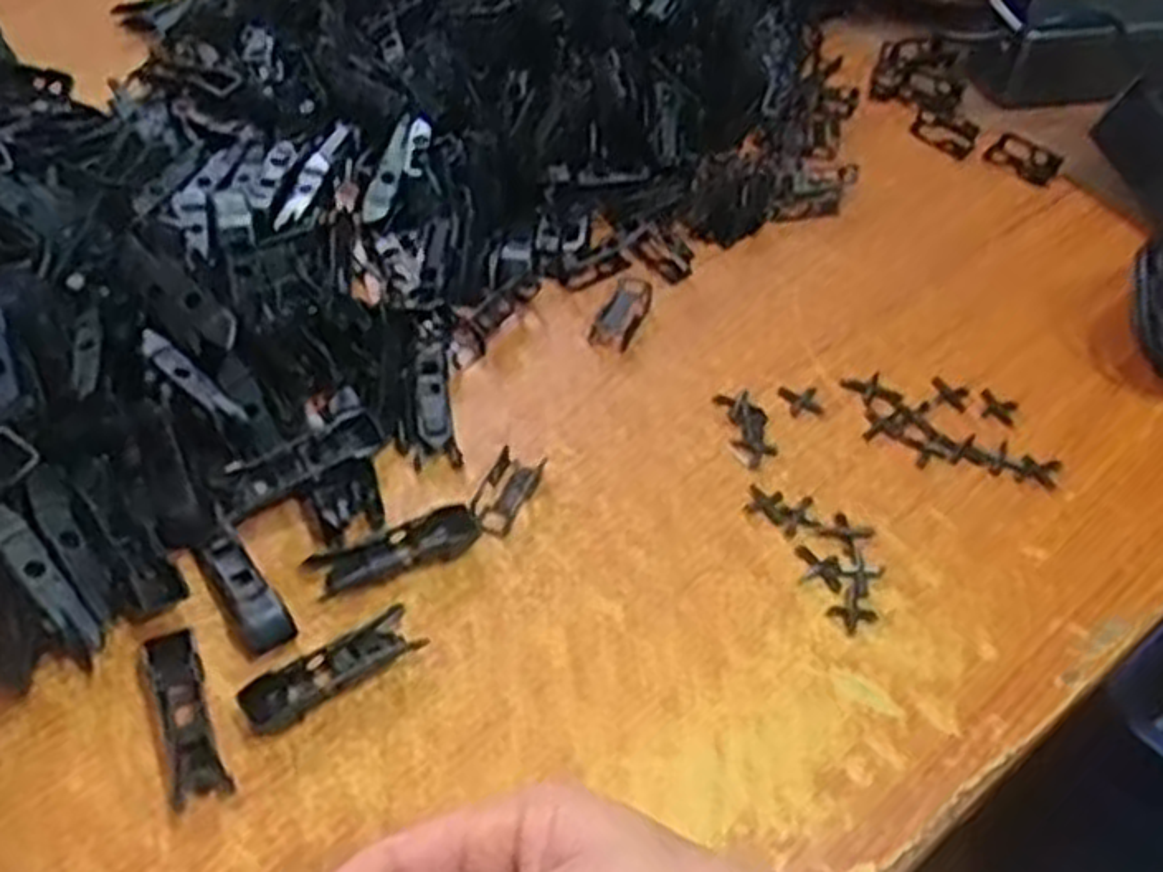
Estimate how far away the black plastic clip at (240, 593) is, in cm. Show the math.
Edges: (210, 540), (278, 646)
Real size ≈ 4.8 cm
Apparent size = √((278 - 210)² + (646 - 540)²) = 126 px
Focal length ≈ 1160 px
Depth = focal length · real size / apparent size = 1160 · 4.8 / 126 = 44.2 cm
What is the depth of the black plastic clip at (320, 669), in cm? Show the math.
Edges: (254, 733), (424, 639)
Real size ≈ 7.1 cm
Apparent size = √((424 - 254)² + (733 - 639)²) = 194 px
Depth = focal length · real size / apparent size = 1160 · 7.1 / 194 = 42.5 cm
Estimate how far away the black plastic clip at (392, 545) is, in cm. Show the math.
Edges: (323, 580), (481, 520)
Real size ≈ 6.7 cm
Apparent size = √((481 - 323)² + (580 - 520)²) = 169 px
Depth = focal length · real size / apparent size = 1160 · 6.7 / 169 = 46.0 cm
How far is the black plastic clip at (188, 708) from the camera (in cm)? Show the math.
Edges: (160, 634), (204, 797)
Real size ≈ 5.8 cm
Apparent size = √((204 - 160)² + (797 - 634)²) = 169 px
Depth = focal length · real size / apparent size = 1160 · 5.8 / 169 = 39.8 cm
